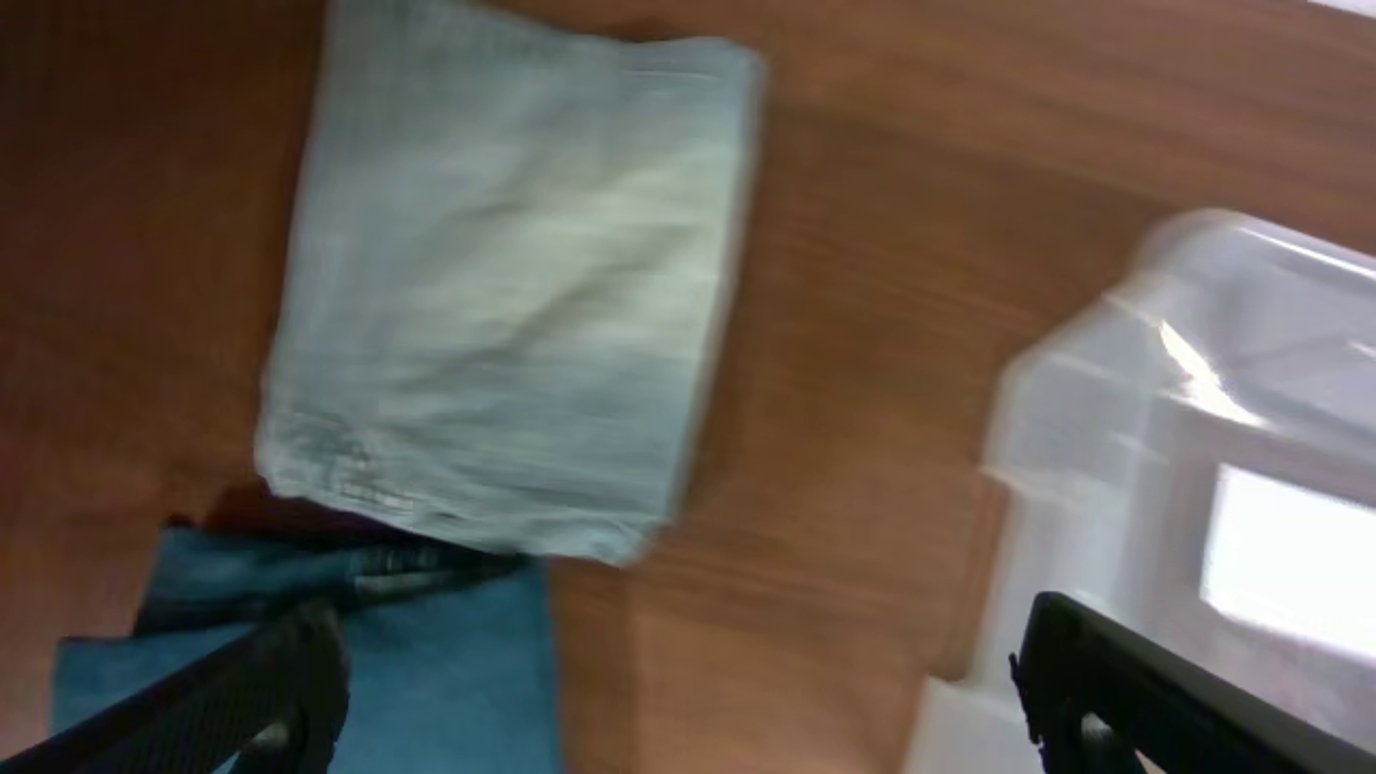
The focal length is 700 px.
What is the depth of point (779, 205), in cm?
36.9
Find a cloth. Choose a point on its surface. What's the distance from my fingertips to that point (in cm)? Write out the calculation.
Where the fingertips would meet: pixel (685, 635), depth ~ 9.5 cm
Cloth: pixel (523, 175), depth ~ 31.3 cm
Forward = object depth - fingertip depth = 31.3 - 9.5 = 21.8 cm
Right of the fingertips ~ -7.5 cm
Down from the fingertips ~ -13.0 cm
Total distance = sqrt(forward**2 + right**2 + down**2) = sqrt(21.8**2 + (-7.5)**2 + (-13.0)**2) = 26.5 cm
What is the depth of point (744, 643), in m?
0.33
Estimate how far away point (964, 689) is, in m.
0.33
